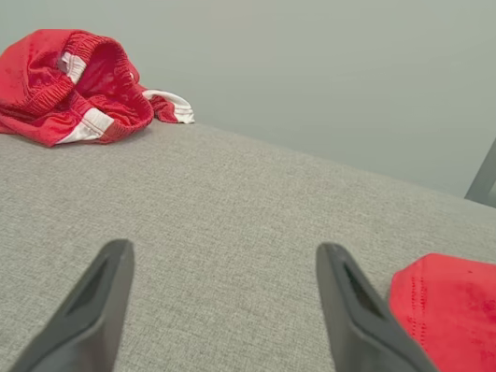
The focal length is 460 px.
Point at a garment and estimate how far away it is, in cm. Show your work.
Location: (59, 93)
Opposite edges: (80, 31), (80, 140)
Span in pixels = 140 - 31 = 109 px
Actual span ≈ 10.2 cm
Distance from the camera = focal length * actual span / span in pixels = 460 * 10.2 / 109 = 43.0 cm
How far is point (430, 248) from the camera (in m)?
0.335
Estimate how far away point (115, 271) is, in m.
0.093
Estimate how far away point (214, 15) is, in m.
0.699
